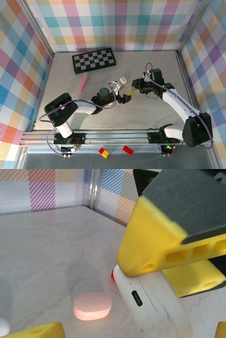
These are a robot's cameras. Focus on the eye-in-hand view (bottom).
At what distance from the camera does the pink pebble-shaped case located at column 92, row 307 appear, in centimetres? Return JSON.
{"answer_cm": 26.1}

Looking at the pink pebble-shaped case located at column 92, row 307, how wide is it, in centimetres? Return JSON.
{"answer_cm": 5.7}

